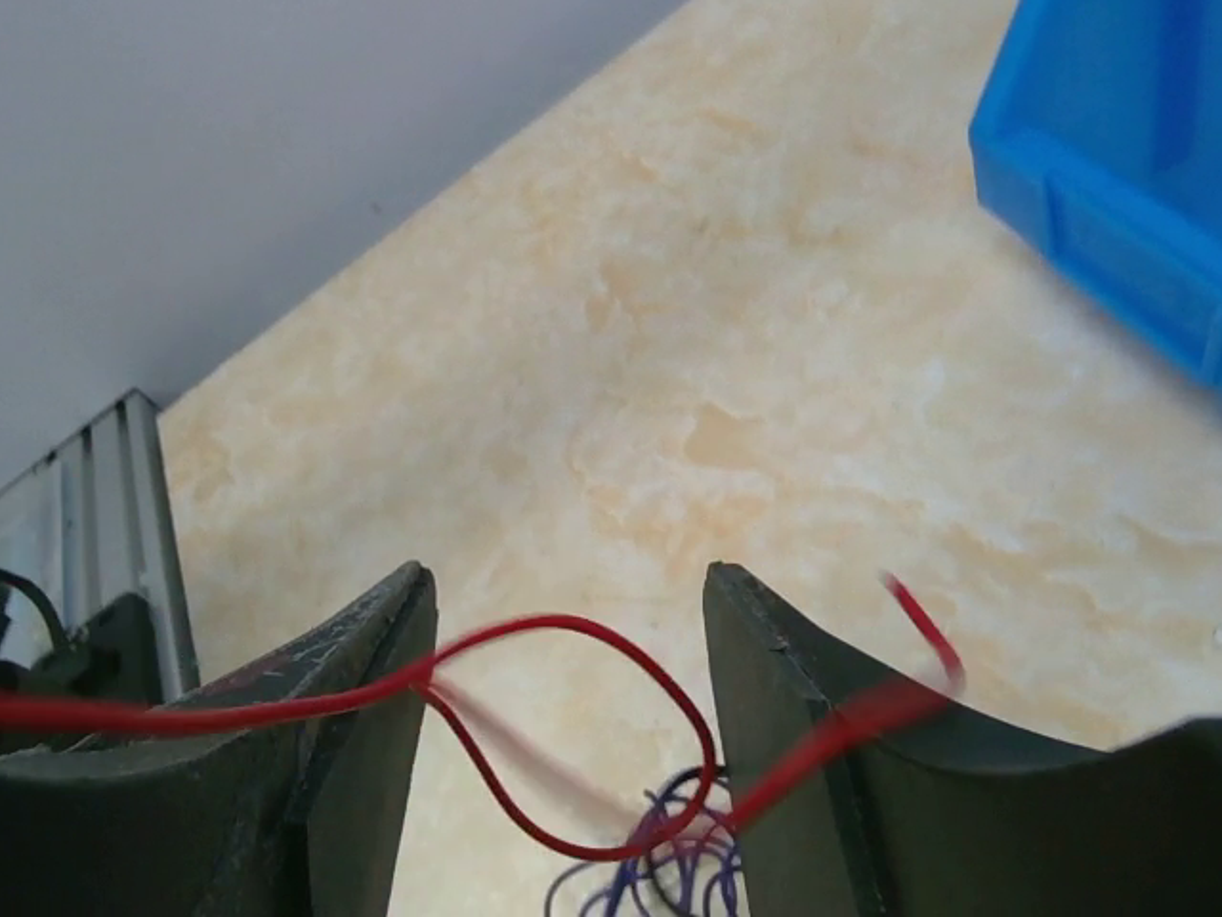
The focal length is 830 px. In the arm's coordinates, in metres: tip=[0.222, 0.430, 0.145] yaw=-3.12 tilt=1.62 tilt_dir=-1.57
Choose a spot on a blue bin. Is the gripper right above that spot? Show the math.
Blue bin: at (1188, 123)
Where the gripper would land: (763, 816)
Gap right in the picture ≈ 0.191 m
Gap up in the picture ≈ 0.193 m
Picture right, in the arm's axes = (cos(yaw), sin(yaw)) = (cos(-3.12), sin(-3.12)) = (-1.000, -0.022)
Picture up, in the arm's axes = (-sin(yaw), cos(yaw)) = (0.022, -1.000)
Move = gap right × picture right + gap up × picture up = 0.191 × (-1.000, -0.022) + 0.193 × (0.022, -1.000) = (-0.187, -0.197) m
Target = tip + move = (0.222, 0.430) + (-0.187, -0.197) = (0.035, 0.233) m
Distance to move = √((-0.187)² + (-0.197)²) = 0.272 m
Lined up (within 0.02 m)? 0.272 ≥ 0.02, so no
